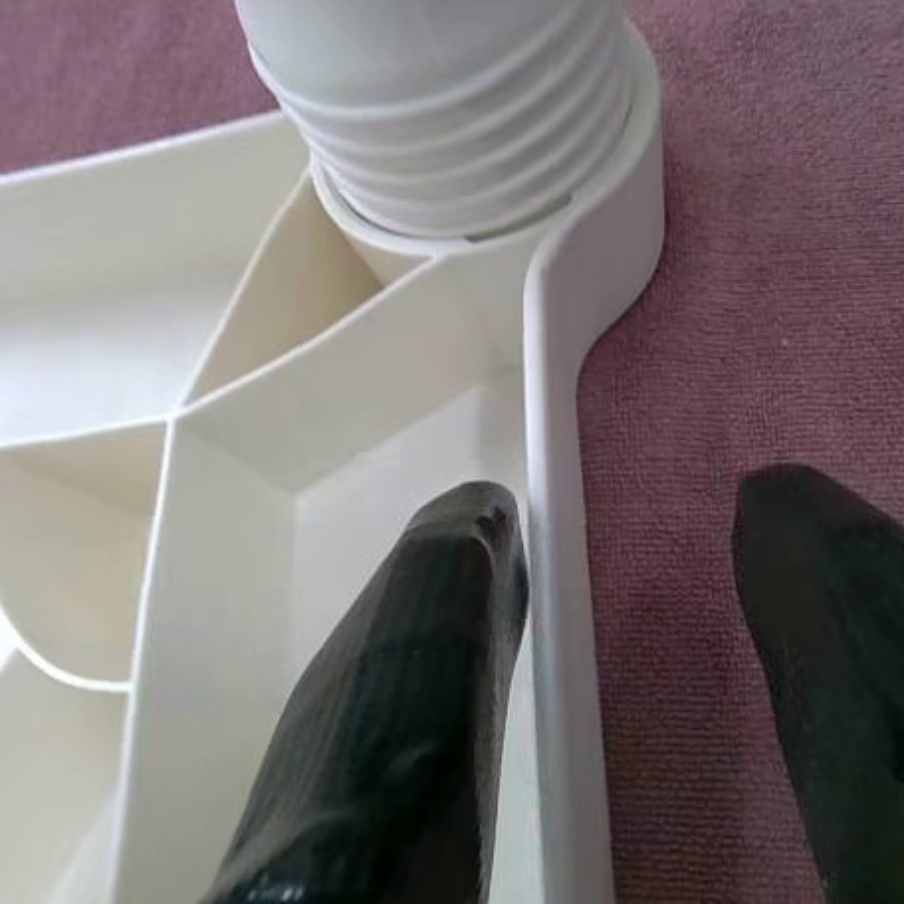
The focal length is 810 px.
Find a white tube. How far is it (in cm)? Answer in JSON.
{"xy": [454, 90], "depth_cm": 9.4}
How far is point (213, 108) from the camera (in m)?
0.201
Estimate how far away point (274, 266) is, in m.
0.140
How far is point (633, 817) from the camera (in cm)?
10.7
